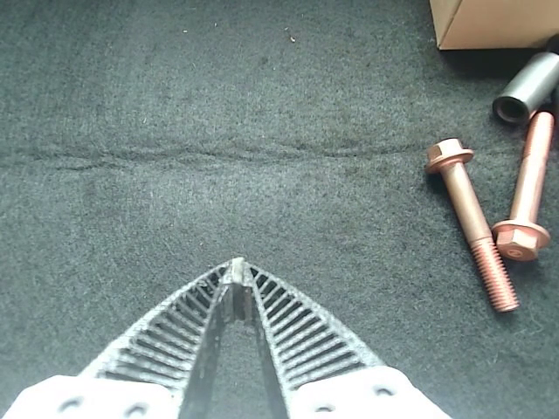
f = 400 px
- depth of point (x=215, y=14)
a. 225 millimeters b. 106 millimeters
- a
- Point (x=169, y=30) is how far from the camera?
a. 364 millimeters b. 221 millimeters
- b
- Let me know the depth of point (x=325, y=216).
a. 17 millimeters b. 82 millimeters c. 178 millimeters d. 38 millimeters
- c
- distance from camera to point (x=307, y=344)?
a. 38 millimeters b. 94 millimeters c. 59 millimeters d. 147 millimeters
- b
- Give the depth of point (x=319, y=216) relative to the camera.
a. 29 millimeters b. 53 millimeters c. 178 millimeters d. 97 millimeters
- c
